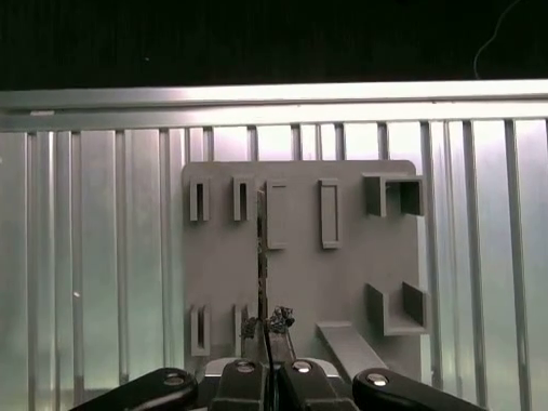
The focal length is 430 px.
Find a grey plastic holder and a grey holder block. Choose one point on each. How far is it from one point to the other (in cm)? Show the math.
Grey plastic holder: at (342, 262), depth ≈ 37.5 cm
Grey holder block: at (402, 316), depth ≈ 35.9 cm
Gap across the image ≈ 6.4 cm
Depth gap = 37.5 - 35.9 = 1.6 cm
Total distance = √(gap across the image² + depth gap²) = √(6.4² + 1.6²) = 6.6 cm
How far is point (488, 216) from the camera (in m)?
0.388
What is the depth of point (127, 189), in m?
0.382
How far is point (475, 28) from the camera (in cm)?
121.2
